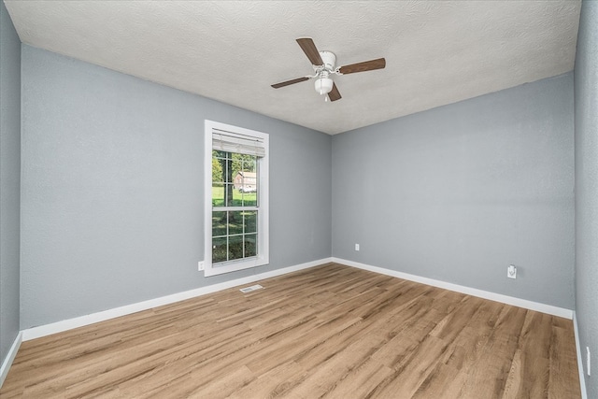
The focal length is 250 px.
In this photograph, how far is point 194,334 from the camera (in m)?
2.33

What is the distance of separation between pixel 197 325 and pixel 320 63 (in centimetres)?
268

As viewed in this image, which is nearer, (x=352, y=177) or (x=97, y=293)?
(x=97, y=293)

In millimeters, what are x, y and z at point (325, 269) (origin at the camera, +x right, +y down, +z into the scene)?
(478, 1259, 4559)

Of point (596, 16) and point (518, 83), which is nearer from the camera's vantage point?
point (596, 16)

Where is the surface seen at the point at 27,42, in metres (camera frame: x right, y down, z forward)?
(-2.36, -1.37, 2.21)

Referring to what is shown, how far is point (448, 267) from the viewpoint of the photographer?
3543 mm

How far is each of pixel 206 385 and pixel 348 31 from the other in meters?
2.79

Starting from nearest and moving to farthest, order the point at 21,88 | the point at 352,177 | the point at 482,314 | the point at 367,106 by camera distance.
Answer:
the point at 21,88 < the point at 482,314 < the point at 367,106 < the point at 352,177

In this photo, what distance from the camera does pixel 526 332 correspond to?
2.40 meters

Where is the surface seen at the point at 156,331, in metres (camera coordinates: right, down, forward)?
(-1.34, 1.24, 2.39)

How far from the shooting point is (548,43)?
2.19 meters

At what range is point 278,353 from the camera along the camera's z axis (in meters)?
2.05

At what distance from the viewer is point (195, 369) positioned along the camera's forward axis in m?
1.86

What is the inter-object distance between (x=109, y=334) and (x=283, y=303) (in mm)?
1708

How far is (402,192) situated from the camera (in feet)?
13.4

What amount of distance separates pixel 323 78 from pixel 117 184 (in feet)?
7.80

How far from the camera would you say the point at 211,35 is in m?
2.10

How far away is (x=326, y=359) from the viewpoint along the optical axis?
198cm

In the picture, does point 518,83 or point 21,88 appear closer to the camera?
point 21,88

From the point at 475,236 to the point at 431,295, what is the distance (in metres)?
0.96

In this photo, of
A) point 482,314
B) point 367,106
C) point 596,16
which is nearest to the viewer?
point 596,16

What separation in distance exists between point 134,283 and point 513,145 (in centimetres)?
465
